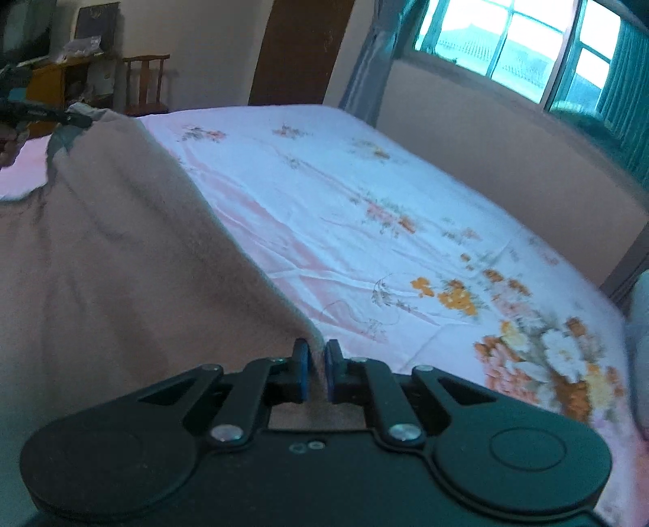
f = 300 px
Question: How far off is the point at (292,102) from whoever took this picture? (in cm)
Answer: About 190.8 cm.

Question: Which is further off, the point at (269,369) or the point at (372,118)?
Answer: Farther: the point at (372,118)

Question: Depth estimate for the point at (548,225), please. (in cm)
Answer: I'd estimate 113.7 cm.

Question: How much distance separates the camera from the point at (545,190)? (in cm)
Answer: About 109.4 cm.

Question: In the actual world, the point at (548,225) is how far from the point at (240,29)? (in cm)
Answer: Estimated: 244.9 cm.

